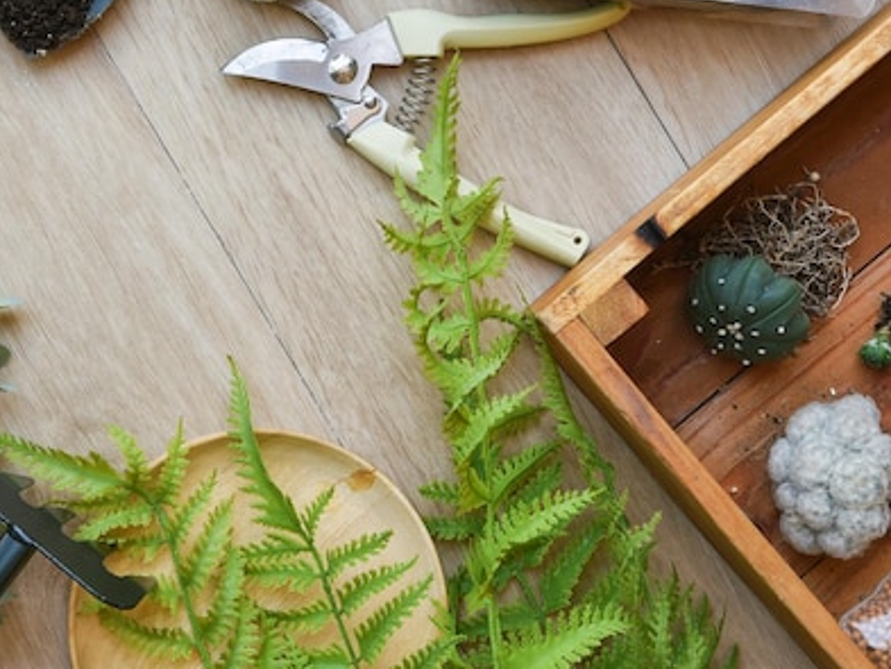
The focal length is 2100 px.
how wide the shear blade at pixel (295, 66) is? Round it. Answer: 0.02 metres.
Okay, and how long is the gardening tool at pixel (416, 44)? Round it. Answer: 0.17 metres.
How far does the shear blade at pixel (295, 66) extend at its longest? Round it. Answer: 0.06 metres.
